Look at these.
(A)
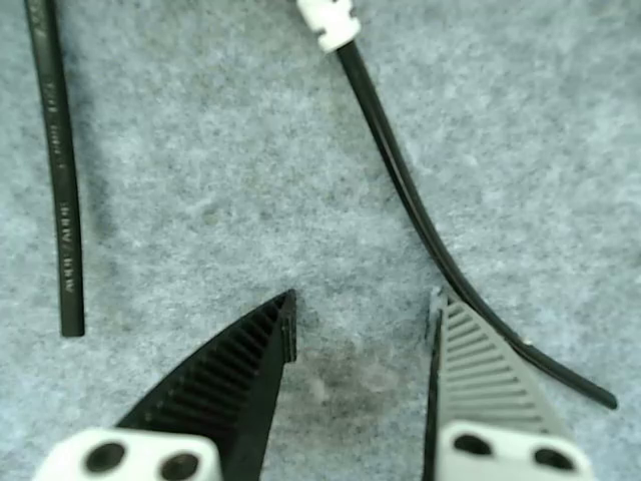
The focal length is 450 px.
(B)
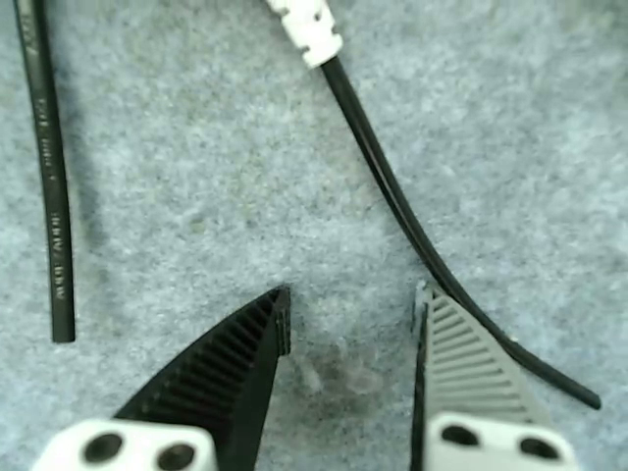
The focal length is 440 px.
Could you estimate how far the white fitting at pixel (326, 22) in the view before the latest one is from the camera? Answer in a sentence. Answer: Relative to the camera, the white fitting at pixel (326, 22) in the view before the latest one sits at a depth of 9 cm.
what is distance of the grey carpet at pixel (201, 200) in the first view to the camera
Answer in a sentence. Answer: Looking through the camera, the grey carpet at pixel (201, 200) in the first view is about 11 cm away.
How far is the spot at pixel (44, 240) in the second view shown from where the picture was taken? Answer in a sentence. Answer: The distance between the lens and the spot at pixel (44, 240) in the second view shown is 12 cm.
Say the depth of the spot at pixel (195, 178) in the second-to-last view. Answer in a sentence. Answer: From where the picture was taken, the spot at pixel (195, 178) in the second-to-last view is about 11 cm away.
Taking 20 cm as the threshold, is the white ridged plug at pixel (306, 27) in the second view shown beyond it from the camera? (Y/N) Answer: N.
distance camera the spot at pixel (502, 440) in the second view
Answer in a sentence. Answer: The distance from the camera to the spot at pixel (502, 440) in the second view is 7 cm.
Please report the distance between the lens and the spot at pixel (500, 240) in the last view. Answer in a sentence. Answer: The estimated depth of the spot at pixel (500, 240) in the last view from the camera is 11 cm.
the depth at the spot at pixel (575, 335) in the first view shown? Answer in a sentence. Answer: The distance from the camera to the spot at pixel (575, 335) in the first view shown is 13 cm.
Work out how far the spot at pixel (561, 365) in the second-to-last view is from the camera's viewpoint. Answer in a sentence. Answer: In camera coordinates, the spot at pixel (561, 365) in the second-to-last view has a depth of 13 cm.
